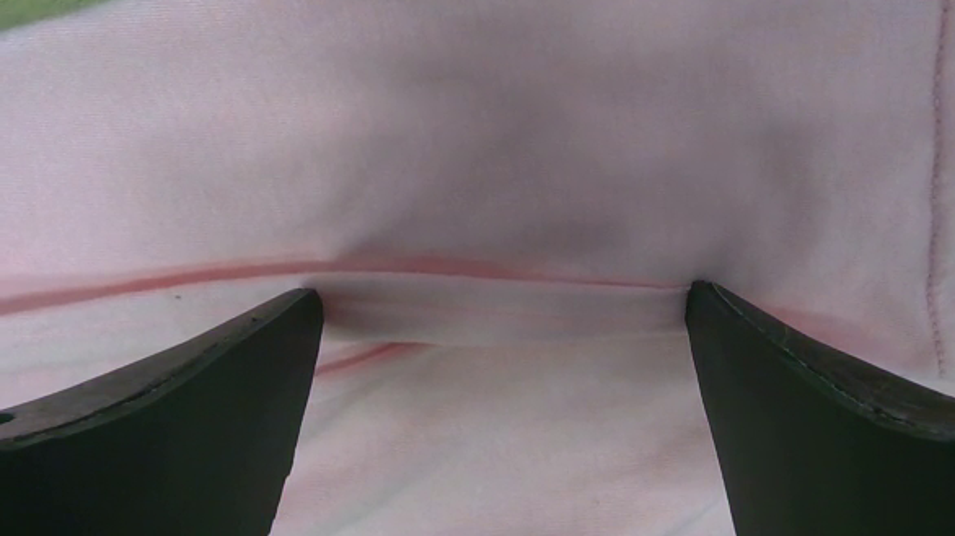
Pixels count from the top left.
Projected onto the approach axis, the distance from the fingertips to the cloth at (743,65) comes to 2.6 cm.
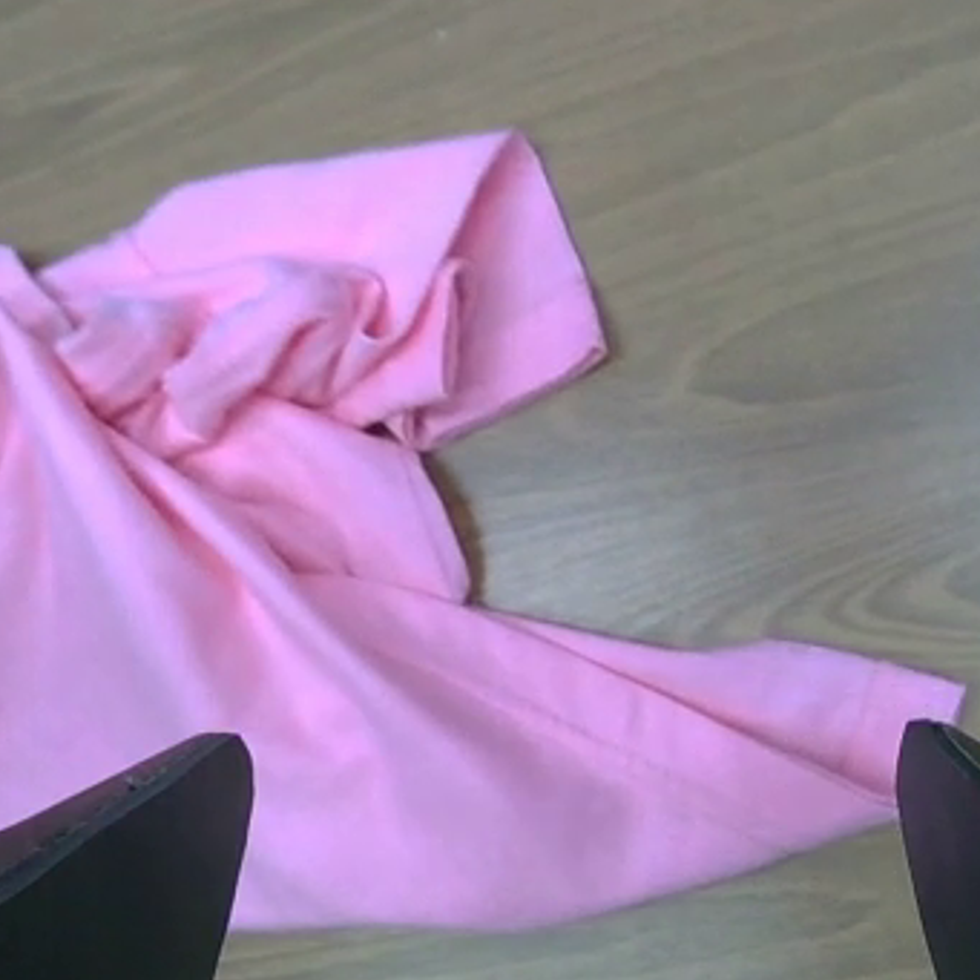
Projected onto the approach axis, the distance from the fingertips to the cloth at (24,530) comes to 15.6 cm.
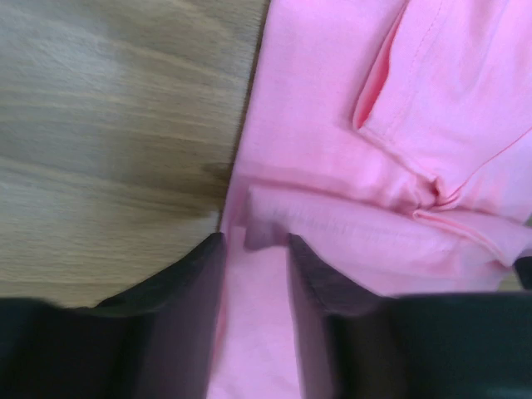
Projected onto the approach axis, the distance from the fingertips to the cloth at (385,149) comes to 4.4 cm.
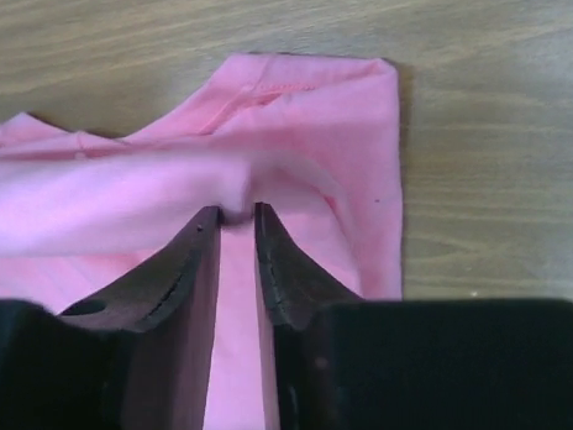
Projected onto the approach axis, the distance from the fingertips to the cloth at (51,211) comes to 3.7 cm.
